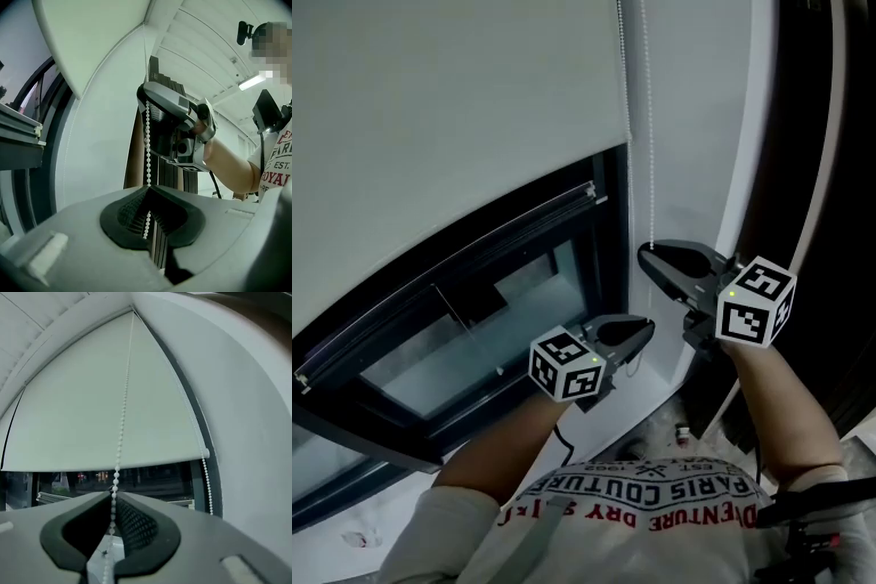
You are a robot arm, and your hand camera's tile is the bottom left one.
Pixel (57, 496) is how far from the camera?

39.5 cm

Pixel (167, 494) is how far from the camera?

34.7 cm

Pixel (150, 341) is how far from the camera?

45.7 cm

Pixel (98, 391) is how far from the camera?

41.3 cm

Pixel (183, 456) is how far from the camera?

27.9 cm

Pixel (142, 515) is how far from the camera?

6.7 cm

